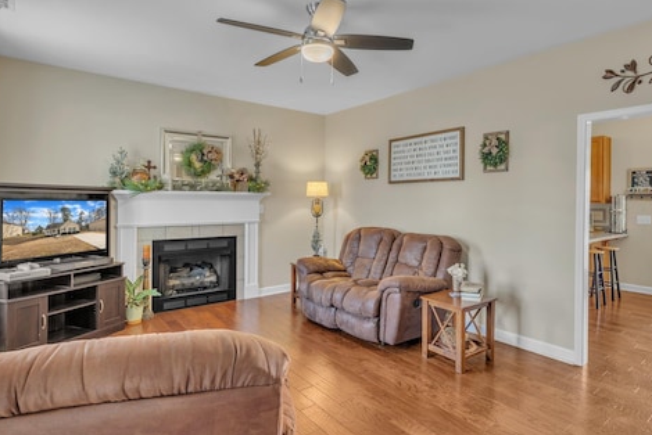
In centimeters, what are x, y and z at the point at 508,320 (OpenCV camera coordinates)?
(173, 97, 364)

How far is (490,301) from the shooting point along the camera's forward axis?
10.5 ft

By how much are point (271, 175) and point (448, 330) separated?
3.23m

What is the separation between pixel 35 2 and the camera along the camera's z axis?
284 cm

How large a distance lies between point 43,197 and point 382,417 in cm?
361

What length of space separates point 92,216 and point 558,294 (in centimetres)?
451

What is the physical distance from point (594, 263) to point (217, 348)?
17.3ft

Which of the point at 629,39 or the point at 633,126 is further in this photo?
the point at 633,126

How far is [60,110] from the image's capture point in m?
4.21

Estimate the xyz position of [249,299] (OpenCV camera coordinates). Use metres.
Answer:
(-0.97, 1.07, 5.35)

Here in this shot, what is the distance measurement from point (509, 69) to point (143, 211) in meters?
4.08

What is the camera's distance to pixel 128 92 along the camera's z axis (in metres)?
4.55

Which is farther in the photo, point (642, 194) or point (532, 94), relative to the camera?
point (642, 194)

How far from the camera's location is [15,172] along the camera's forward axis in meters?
4.01

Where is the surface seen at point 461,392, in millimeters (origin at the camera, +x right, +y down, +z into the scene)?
(939, 1204, 2707)

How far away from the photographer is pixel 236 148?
209 inches

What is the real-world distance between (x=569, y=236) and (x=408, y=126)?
2213mm

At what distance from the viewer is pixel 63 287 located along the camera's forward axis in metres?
3.82

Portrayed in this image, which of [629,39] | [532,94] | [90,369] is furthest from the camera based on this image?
[532,94]

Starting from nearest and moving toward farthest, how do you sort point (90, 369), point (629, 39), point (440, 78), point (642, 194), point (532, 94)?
point (90, 369) → point (629, 39) → point (532, 94) → point (440, 78) → point (642, 194)

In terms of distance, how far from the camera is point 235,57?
12.1ft

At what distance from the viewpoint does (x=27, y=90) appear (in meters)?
4.04

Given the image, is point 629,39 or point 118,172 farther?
point 118,172
